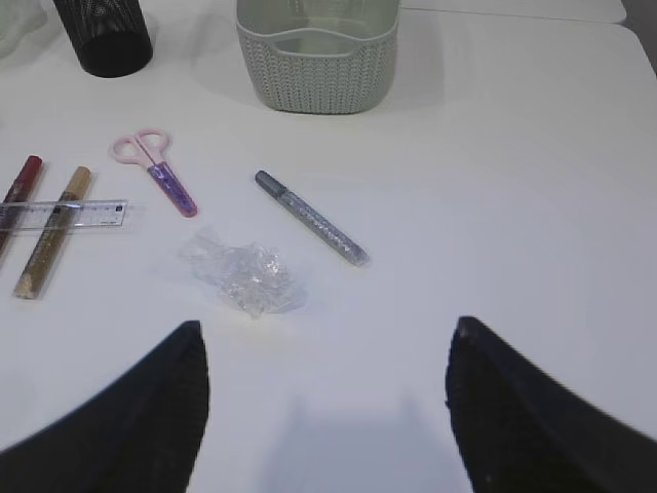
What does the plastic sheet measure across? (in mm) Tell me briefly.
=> Probably around 51 mm.
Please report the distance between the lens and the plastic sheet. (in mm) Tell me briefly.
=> Close to 400 mm.
